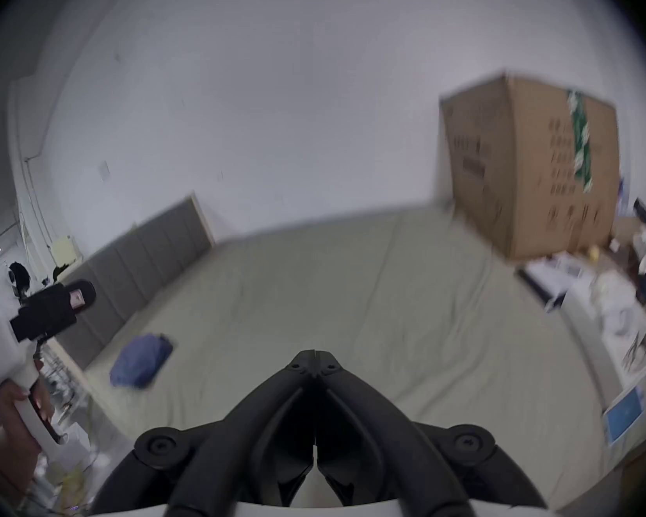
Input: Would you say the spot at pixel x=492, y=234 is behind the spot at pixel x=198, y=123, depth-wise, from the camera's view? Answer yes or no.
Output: No
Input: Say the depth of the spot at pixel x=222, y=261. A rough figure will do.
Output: Roughly 105 cm
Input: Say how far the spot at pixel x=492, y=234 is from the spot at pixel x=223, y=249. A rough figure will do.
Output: Roughly 131 cm
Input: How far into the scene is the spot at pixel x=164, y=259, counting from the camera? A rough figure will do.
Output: Roughly 101 cm
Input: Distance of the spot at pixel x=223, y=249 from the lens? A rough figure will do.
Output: Roughly 123 cm
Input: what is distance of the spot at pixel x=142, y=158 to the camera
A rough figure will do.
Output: Roughly 120 cm
